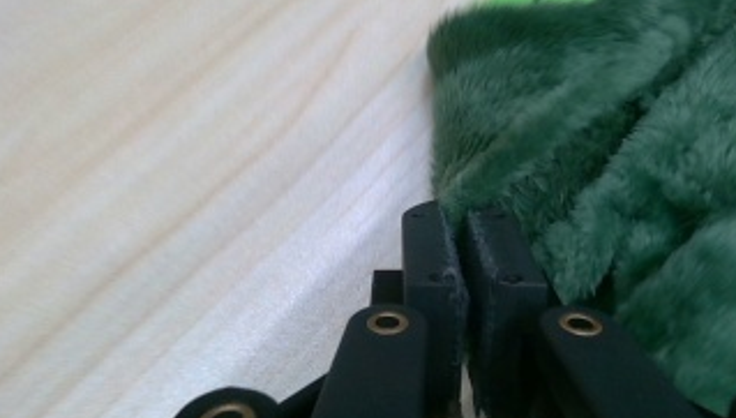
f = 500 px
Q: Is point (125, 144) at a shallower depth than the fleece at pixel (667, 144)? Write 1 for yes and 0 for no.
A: 0
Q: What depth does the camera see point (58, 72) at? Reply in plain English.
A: Its depth is about 0.170 m.
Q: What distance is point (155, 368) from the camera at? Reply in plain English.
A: Its depth is about 0.126 m.
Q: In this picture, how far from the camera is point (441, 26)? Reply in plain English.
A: It's 0.139 m away.
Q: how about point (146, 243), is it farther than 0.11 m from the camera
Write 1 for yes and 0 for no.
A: 1
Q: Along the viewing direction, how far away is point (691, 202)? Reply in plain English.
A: Estimated at 0.102 m.
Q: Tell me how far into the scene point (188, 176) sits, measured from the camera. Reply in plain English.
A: I'd say 0.150 m.
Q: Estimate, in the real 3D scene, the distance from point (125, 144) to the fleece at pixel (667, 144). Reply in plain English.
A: It comes to 0.145 m.
